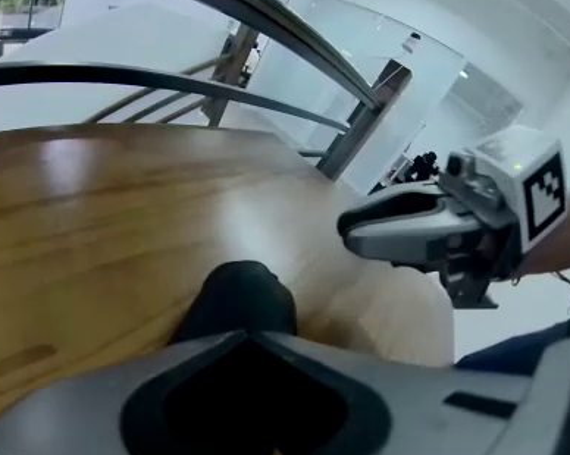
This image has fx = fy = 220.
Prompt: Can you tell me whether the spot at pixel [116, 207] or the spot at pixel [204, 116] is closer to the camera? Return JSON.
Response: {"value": "spot at pixel [116, 207]"}

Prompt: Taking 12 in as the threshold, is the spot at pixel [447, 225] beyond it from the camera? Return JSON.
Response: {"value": false}

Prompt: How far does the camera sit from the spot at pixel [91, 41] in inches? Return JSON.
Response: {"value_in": 34}

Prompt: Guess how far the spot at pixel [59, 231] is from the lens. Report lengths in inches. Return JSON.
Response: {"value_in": 5}

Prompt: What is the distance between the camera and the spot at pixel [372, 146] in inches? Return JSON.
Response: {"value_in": 127}

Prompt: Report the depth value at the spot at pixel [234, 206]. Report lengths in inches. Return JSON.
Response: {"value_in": 10}

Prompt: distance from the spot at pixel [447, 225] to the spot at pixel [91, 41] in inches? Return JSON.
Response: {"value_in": 79}

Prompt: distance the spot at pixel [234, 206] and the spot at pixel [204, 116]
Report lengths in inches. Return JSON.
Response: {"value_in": 98}

